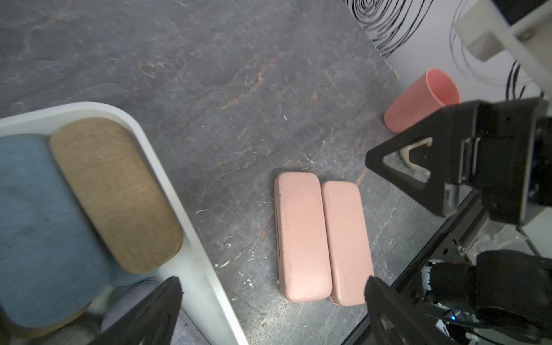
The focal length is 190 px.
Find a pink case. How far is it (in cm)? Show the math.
Pixel: (302, 240)
Opposite edges: (276, 239), (326, 234)
Size in pixels = √((326 - 276)² + (239 - 234)²) = 50 px
Physical size ≈ 7.1 cm
Distance = focal length × physical size / size in pixels = 190 × 7.1 / 50 = 27.0 cm
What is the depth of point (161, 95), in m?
0.294
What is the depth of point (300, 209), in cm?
27.5
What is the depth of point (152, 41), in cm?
31.7
